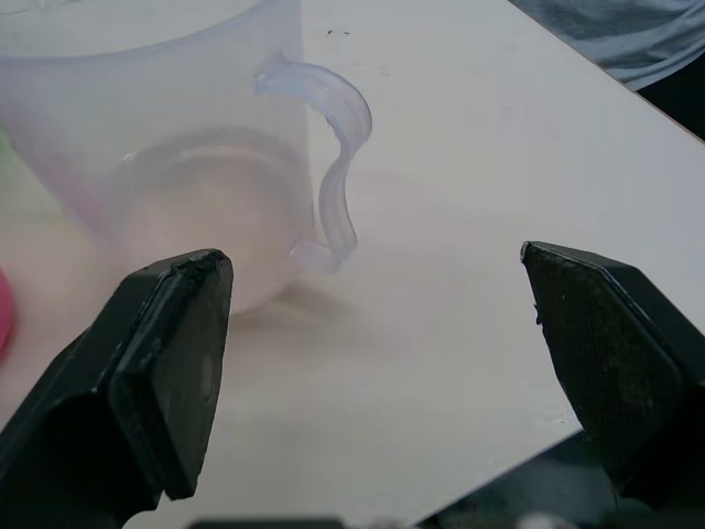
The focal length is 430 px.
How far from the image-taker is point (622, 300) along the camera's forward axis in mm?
65

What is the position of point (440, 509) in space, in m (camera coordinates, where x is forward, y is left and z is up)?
(0.151, -0.031, -0.088)

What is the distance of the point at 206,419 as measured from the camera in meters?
0.072

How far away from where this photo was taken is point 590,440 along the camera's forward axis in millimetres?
72

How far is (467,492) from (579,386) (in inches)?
3.94

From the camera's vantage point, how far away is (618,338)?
0.065 metres

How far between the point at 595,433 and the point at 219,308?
0.071m

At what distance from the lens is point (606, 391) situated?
6.8 centimetres

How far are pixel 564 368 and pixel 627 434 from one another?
0.73 inches

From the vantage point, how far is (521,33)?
0.395 meters

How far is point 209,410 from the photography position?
7.4 cm

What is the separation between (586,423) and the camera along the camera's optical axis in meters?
0.074

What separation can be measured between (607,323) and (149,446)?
0.071 metres

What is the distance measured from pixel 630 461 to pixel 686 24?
2.840 feet

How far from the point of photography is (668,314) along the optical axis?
6.2cm

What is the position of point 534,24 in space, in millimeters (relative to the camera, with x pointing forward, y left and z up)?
(421, -179, 233)

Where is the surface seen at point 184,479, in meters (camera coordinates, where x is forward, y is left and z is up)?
(0.065, 0.026, -0.033)
